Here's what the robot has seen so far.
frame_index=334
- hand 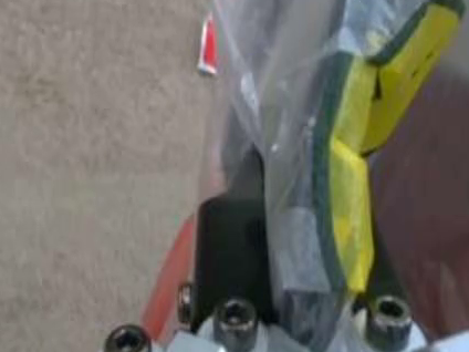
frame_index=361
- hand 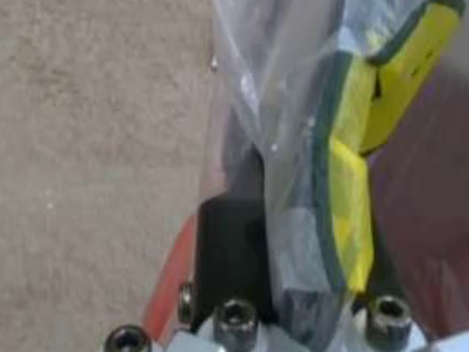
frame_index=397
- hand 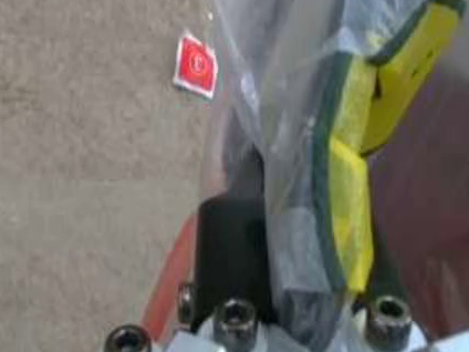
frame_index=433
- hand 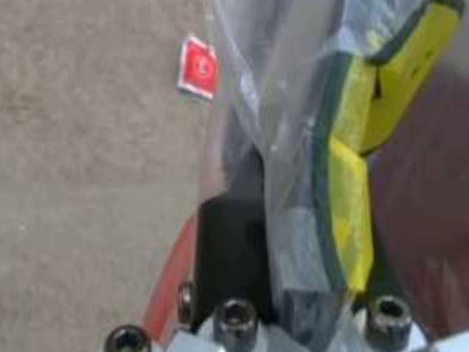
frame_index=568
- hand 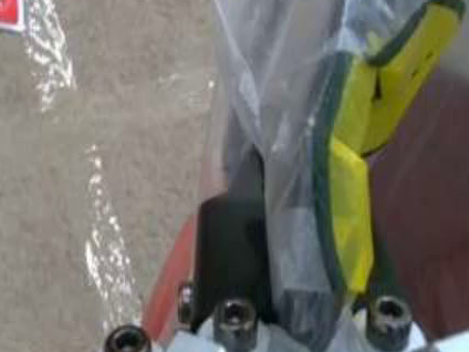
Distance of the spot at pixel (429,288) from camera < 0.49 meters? Yes.
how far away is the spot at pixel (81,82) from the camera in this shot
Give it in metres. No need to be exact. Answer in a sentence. From the viewpoint of this photo, the spot at pixel (81,82) is 0.57 meters away.
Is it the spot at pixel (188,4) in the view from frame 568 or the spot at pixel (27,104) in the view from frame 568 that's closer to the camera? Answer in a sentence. Of the spot at pixel (188,4) in the view from frame 568 and the spot at pixel (27,104) in the view from frame 568, the camera is closer to the spot at pixel (27,104) in the view from frame 568.
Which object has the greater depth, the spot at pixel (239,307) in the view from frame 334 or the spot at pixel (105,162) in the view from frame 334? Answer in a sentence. Of the spot at pixel (239,307) in the view from frame 334 and the spot at pixel (105,162) in the view from frame 334, the more distant from the viewpoint is the spot at pixel (105,162) in the view from frame 334.
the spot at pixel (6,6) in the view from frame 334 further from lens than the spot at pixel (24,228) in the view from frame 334 Yes.
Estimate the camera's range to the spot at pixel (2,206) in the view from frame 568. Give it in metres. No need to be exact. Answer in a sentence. From where the picture was taken, the spot at pixel (2,206) in the view from frame 568 is about 0.49 meters away.
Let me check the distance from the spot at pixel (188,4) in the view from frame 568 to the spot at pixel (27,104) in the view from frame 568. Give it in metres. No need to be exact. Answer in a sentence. The straight-line distance between the spot at pixel (188,4) in the view from frame 568 and the spot at pixel (27,104) in the view from frame 568 is 0.22 meters.
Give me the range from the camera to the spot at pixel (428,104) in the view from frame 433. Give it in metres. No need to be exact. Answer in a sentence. Seen from the camera, the spot at pixel (428,104) in the view from frame 433 lies at a depth of 0.21 meters.
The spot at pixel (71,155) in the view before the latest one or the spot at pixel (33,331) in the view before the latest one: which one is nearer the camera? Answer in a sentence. Of the two, the spot at pixel (71,155) in the view before the latest one and the spot at pixel (33,331) in the view before the latest one, the one nearest the camera is the spot at pixel (33,331) in the view before the latest one.
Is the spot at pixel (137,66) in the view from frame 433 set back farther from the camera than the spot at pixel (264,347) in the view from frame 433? Yes.
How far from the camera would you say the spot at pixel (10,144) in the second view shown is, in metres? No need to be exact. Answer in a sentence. From the lens, the spot at pixel (10,144) in the second view shown is about 0.45 meters away.
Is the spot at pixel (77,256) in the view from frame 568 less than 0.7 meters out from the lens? Yes.
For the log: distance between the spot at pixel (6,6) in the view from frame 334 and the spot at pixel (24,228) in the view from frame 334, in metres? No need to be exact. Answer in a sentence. As the crow flies, the spot at pixel (6,6) in the view from frame 334 to the spot at pixel (24,228) in the view from frame 334 is 0.17 meters.
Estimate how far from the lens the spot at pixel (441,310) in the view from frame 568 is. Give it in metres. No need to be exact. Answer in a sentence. The spot at pixel (441,310) in the view from frame 568 lies at roughly 0.22 meters from the camera.
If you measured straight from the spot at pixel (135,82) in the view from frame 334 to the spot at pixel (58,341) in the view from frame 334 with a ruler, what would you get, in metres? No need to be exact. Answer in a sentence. The 3D distance between the spot at pixel (135,82) in the view from frame 334 and the spot at pixel (58,341) in the view from frame 334 comes to 0.19 meters.
